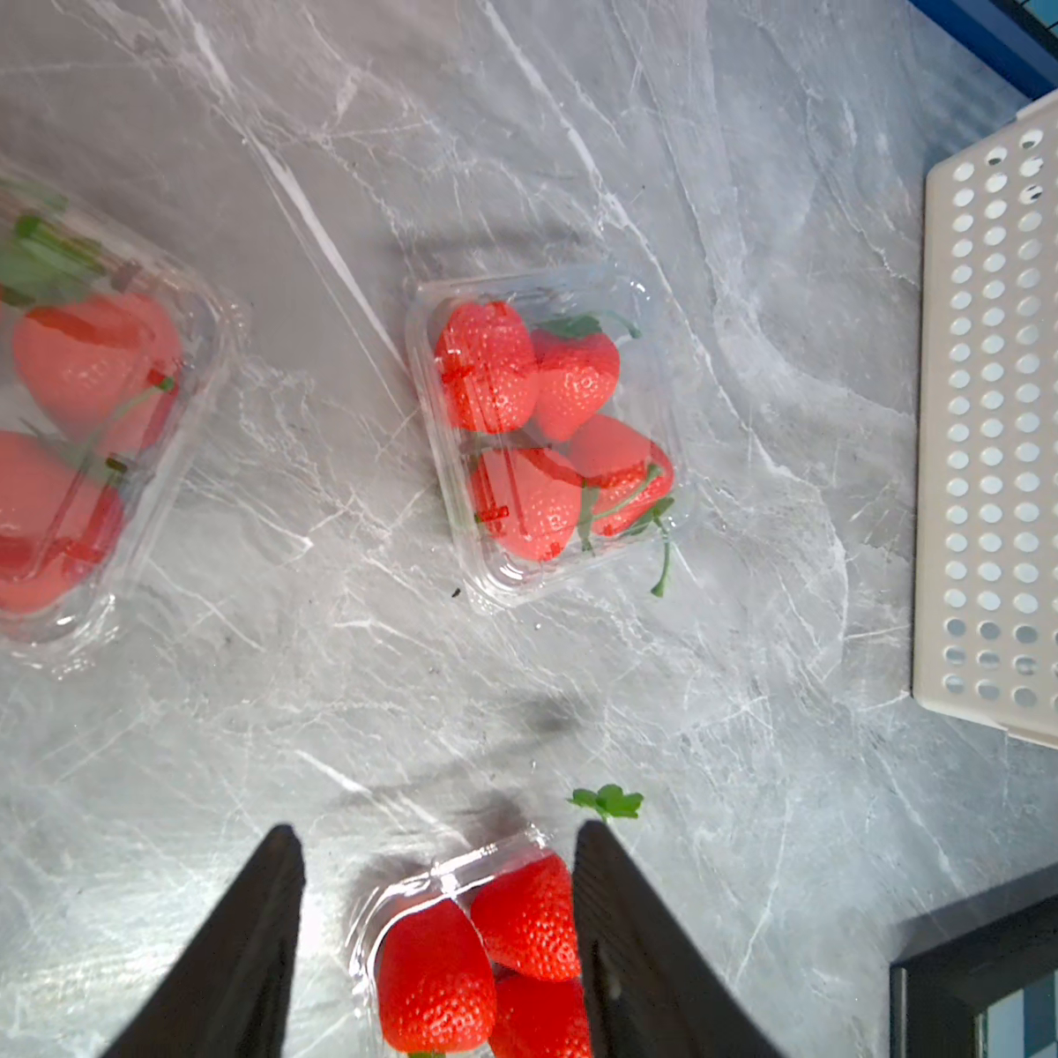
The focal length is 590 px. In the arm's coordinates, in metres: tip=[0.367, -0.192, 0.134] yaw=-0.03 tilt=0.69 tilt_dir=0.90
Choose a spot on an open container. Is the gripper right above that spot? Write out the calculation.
Open container: at (473, 944)
Where the gripper would land: (292, 701)
Gap right in the image ≈ 0.059 m
Gap up in the image ≈ -0.079 m
Image right, in the arm's axes = (cos(yaw), sin(yaw)) = (cos(-0.03), sin(-0.03)) = (1.000, -0.030)
Image up, in the arm's axes = (-sin(yaw), cos(yaw)) = (0.030, 1.000)
Move = gap right · image right + gap up · image up = 0.059 · (1.000, -0.030) + (-0.079) · (0.030, 1.000) = (0.057, -0.081) m
Goal = tip + move = (0.367, -0.192) + (0.057, -0.081) = (0.424, -0.273) m
Distance to move = √(0.057² + (-0.081)²) = 0.099 m
Lined up (within 0.02 m)? 0.099 ≥ 0.02, so no
